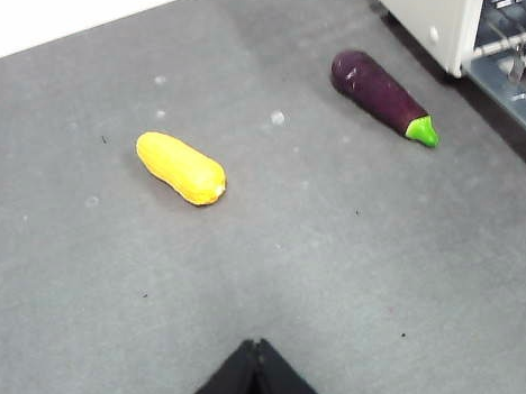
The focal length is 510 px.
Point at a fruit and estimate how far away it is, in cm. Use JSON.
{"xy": [181, 168], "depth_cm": 51.4}
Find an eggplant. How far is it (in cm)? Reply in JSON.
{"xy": [381, 95], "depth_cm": 54.4}
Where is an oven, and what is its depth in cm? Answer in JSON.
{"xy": [437, 17], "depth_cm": 53.9}
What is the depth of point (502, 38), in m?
0.53
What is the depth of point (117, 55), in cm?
72.0
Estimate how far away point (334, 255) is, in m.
0.47
